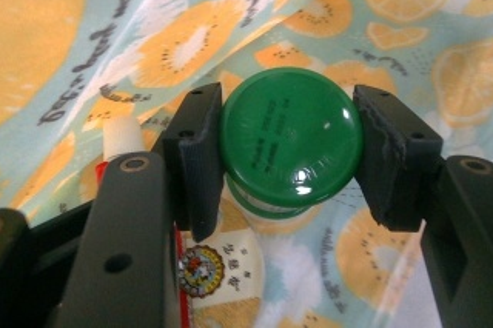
### 2 centimeters wide hole, the green bottle cap pass or not
(Y/N)
N

### The green bottle cap is how far from the camera?
around 9.7 centimeters

